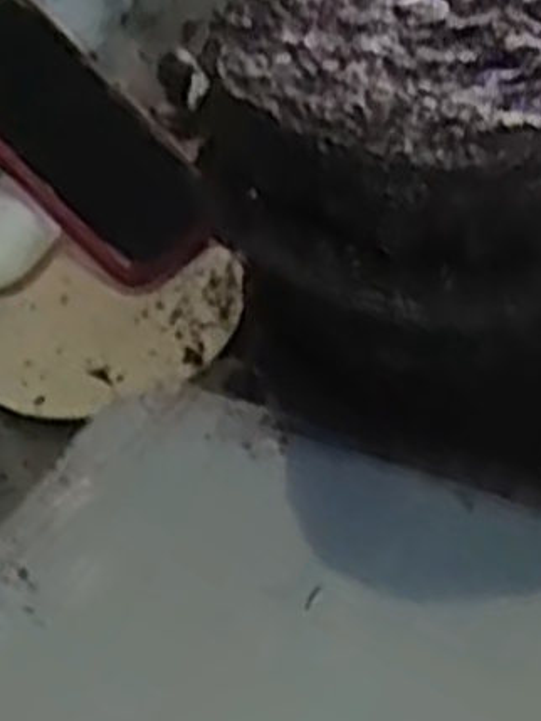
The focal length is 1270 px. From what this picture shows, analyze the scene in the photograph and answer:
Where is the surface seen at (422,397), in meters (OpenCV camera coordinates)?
(0.065, 0.016, 0.546)

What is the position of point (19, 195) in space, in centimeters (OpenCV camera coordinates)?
(-12.7, -8.2, 69.4)

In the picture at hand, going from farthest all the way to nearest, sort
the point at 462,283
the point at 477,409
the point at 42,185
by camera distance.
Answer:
the point at 42,185
the point at 477,409
the point at 462,283

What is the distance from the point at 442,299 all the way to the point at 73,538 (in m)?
0.182

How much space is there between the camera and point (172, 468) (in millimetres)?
556

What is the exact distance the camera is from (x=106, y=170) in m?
0.678

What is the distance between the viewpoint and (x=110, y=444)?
57.3cm

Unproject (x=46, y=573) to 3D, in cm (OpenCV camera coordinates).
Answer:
(-9.1, 8.7, 52.3)

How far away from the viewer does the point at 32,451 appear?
602 mm

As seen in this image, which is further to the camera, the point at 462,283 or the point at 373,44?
the point at 373,44

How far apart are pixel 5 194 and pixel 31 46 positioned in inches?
2.94

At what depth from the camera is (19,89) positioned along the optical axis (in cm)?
68.6

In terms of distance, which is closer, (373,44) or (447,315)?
(447,315)

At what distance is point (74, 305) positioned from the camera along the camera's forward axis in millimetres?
668

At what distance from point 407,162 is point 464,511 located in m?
0.137

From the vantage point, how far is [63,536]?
536 mm

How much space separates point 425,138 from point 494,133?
2.5 cm

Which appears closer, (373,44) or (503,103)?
(503,103)

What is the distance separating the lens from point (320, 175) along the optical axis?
484 mm

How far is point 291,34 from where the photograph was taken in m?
0.558

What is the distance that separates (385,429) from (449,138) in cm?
13.8

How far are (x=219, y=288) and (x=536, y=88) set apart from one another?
206 millimetres

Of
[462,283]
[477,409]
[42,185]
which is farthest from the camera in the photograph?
[42,185]
